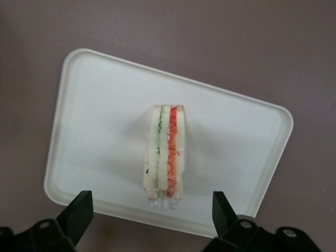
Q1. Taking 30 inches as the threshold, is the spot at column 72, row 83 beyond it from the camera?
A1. No.

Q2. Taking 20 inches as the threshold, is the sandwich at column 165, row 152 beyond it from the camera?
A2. No.

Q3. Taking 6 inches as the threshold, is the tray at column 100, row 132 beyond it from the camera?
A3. Yes.

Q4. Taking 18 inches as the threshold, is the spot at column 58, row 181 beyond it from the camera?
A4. No.

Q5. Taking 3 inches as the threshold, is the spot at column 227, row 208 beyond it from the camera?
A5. Yes.

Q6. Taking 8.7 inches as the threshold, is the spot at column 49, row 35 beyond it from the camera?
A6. Yes.

